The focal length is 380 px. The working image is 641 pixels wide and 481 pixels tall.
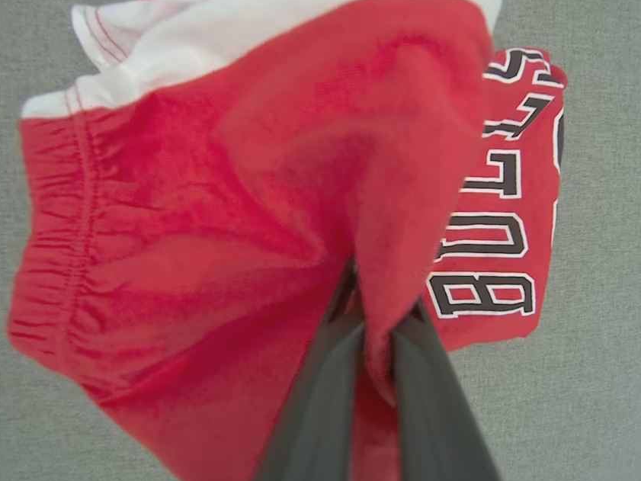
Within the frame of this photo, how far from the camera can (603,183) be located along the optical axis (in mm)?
223

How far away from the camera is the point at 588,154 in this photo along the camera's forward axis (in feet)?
0.726

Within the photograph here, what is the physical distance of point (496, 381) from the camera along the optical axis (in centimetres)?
23.1

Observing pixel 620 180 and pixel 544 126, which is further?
pixel 620 180

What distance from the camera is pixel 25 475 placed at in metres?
0.224

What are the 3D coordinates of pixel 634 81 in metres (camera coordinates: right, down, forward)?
(0.207, -0.105, 0.222)

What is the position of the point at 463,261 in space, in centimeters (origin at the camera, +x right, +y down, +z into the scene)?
(7.4, 1.1, 18.9)

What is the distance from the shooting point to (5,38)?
7.72 inches

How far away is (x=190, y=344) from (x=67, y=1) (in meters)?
0.184

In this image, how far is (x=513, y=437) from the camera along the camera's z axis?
239 millimetres

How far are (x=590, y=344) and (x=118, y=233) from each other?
11.30 inches

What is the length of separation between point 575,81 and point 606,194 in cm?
7.5

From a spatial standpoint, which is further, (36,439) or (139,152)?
(36,439)

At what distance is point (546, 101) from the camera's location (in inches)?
7.25

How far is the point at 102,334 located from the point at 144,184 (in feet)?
0.233

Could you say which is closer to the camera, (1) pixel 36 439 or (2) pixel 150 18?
(2) pixel 150 18

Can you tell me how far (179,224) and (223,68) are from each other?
0.246 ft

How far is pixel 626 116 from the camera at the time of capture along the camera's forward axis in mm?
222

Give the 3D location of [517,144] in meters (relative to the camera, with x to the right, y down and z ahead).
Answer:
(0.103, -0.050, 0.187)

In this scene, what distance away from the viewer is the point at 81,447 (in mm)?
221
